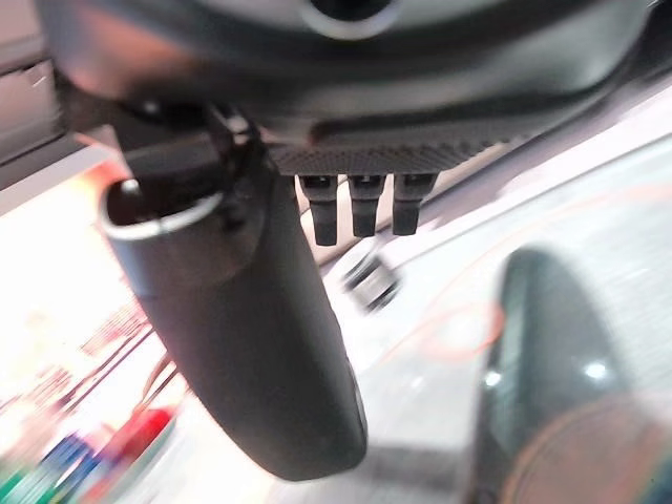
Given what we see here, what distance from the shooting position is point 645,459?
93 millimetres

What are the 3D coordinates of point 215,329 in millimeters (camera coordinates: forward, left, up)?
(64, 24, -13)

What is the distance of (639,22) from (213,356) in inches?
3.59

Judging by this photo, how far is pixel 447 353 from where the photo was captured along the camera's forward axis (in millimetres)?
201

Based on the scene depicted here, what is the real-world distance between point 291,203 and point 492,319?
16.7 centimetres

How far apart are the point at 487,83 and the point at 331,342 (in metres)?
0.063

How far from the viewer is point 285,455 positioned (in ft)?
0.289

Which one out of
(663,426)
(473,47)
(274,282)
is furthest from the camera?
(663,426)

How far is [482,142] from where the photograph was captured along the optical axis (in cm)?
6.1

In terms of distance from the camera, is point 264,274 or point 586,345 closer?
point 264,274

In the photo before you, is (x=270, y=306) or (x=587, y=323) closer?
(x=270, y=306)

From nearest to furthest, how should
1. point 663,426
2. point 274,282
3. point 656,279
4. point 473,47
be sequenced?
point 473,47, point 274,282, point 663,426, point 656,279

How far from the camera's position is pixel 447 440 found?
0.512 feet

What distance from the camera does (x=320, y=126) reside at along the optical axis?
55 mm

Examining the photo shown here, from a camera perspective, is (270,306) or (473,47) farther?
(270,306)

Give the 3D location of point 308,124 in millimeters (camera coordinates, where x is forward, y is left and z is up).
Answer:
(54, 4, 24)

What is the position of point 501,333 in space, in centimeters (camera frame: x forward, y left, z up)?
(17.8, -9.4, -4.0)

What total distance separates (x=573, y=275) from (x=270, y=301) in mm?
170

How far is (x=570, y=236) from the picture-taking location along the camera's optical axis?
7.41 inches

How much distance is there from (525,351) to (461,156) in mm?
129

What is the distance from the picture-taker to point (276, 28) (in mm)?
41

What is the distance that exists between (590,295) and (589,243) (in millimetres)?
40

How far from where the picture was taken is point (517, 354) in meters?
0.160
